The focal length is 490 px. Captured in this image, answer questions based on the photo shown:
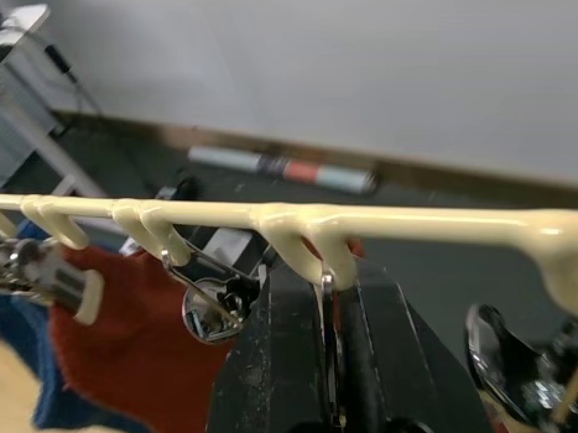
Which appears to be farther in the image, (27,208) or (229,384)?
(27,208)

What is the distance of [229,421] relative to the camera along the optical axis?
6.0 cm

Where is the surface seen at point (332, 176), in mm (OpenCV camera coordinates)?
(110, -101, 1245)

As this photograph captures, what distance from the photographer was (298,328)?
70mm

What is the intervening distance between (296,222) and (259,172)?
4.195ft

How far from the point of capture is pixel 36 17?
0.977 metres

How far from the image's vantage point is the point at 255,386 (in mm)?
62

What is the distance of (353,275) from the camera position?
0.262ft

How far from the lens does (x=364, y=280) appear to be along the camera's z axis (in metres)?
0.080

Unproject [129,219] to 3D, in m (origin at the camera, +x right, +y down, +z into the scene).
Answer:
(-0.031, 0.001, 0.094)

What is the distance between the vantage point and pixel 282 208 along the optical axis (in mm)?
81

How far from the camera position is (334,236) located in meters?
0.076

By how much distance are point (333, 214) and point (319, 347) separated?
0.021 meters

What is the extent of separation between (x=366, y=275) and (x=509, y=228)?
24 mm

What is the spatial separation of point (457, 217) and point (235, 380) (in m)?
0.037

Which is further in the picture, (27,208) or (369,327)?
(27,208)

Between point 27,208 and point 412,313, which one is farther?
point 27,208

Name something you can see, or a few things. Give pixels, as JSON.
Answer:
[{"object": "clip", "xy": [328, 322]}]
